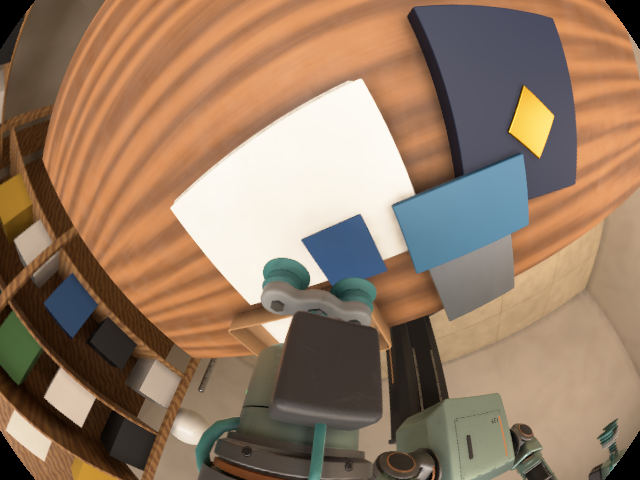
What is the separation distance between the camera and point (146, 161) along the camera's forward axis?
231 millimetres

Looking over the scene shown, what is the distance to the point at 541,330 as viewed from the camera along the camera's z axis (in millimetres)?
1330

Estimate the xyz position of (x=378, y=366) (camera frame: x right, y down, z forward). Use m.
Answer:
(0.019, 0.040, 0.062)

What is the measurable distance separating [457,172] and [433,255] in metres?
0.093

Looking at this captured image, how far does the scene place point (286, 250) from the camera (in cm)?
25.2

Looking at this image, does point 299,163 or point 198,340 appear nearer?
point 299,163

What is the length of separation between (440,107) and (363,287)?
18.9cm

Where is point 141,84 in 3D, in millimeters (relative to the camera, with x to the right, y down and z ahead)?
(-230, -200, 173)

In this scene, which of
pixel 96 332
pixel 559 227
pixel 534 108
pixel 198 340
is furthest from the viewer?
pixel 96 332

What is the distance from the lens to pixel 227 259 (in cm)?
27.0

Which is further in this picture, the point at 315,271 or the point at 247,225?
the point at 315,271

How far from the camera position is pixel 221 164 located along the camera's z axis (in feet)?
0.671

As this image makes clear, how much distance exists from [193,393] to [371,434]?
1698mm

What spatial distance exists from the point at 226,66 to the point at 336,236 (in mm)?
219

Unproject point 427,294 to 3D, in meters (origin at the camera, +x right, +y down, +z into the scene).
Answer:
(0.160, 0.081, 0.300)

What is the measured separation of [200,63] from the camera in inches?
6.53

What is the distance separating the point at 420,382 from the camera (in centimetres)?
61.7

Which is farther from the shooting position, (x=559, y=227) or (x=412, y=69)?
(x=559, y=227)

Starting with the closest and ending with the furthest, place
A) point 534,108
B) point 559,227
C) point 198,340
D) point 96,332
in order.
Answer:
point 534,108, point 559,227, point 198,340, point 96,332

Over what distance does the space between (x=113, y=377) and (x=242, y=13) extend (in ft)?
5.921

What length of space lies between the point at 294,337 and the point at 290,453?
1.54 inches

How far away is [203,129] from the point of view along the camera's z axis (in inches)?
8.19

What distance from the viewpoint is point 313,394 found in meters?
0.050
